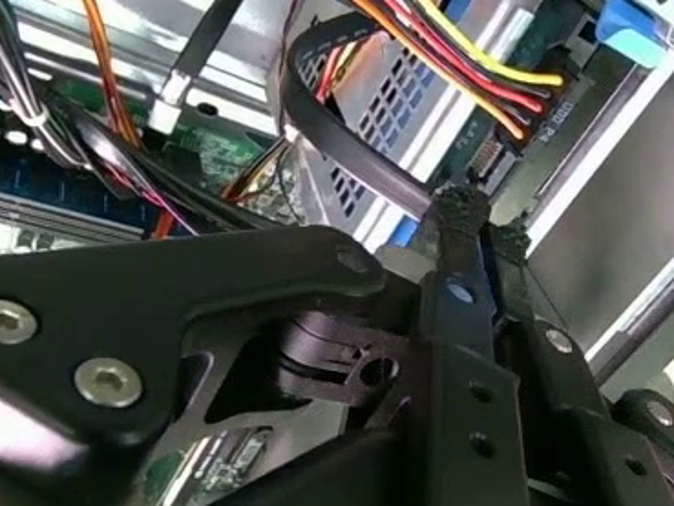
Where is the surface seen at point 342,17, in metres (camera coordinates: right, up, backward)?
(0.002, 0.060, -0.190)

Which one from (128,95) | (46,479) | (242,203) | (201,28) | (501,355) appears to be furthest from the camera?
(128,95)

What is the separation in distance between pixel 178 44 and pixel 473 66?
0.173 meters

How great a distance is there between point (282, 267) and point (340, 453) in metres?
0.030

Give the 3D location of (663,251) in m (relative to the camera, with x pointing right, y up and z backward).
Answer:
(0.103, 0.001, -0.220)

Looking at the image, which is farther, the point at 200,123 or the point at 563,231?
the point at 200,123

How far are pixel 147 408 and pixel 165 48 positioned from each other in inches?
10.09

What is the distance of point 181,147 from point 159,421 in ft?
0.840

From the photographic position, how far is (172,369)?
77 mm

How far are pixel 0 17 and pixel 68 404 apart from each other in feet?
0.563

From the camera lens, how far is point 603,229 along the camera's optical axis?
25.5cm

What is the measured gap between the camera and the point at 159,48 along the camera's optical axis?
30.3cm

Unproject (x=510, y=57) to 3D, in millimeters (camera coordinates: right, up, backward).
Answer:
(42, 47, -173)

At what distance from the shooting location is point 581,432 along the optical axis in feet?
0.304

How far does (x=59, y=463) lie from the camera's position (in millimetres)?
67

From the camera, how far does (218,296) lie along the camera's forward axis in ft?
0.298

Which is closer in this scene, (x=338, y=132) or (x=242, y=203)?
(x=338, y=132)

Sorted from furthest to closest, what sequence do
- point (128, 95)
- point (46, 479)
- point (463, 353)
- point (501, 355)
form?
point (128, 95) > point (501, 355) > point (463, 353) > point (46, 479)

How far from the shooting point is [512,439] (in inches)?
3.28

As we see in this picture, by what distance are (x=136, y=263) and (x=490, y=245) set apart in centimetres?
7.9

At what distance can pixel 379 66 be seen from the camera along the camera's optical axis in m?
0.225

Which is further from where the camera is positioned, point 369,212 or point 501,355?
point 369,212

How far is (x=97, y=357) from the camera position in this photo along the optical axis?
74 mm
